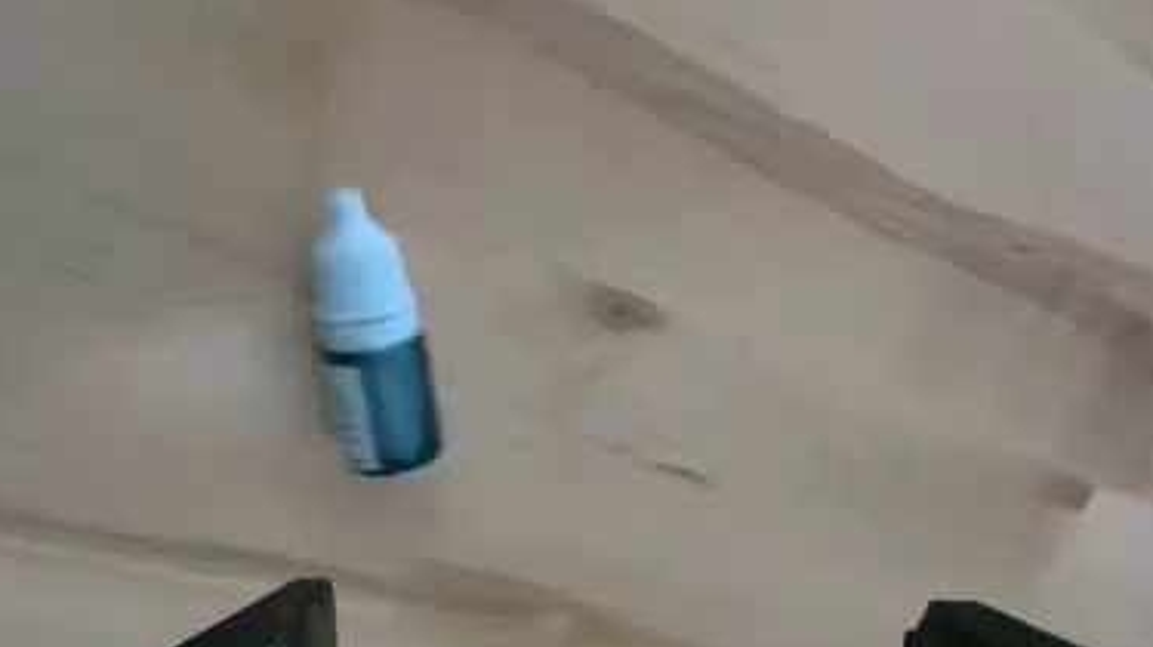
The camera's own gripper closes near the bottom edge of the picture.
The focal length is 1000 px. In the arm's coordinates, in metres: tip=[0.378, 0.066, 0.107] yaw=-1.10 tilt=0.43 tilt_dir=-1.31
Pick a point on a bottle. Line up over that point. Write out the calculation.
Bottle: at (371, 349)
Spot straight below the gripper: (404, 380)
Offset right in the picture ≈ -0.005 m
Offset up in the picture ≈ 0.007 m
Picture right, in the arm's axes = (cos(yaw), sin(yaw)) = (cos(-1.10), sin(-1.10)) = (0.454, -0.891)
Picture up, in the arm's axes = (-sin(yaw), cos(yaw)) = (0.891, 0.454)
Move = offset right × picture right + offset up × picture up = -0.005 × (0.454, -0.891) + 0.007 × (0.891, 0.454) = (0.004, 0.008) m
New position = tip + move = (0.378, 0.066) + (0.004, 0.008) = (0.382, 0.074) m
Length of the move = √(0.004² + 0.008²) = 0.009 m
Lined up before the move (within 0.02 m)? 0.009 < 0.02, so yes
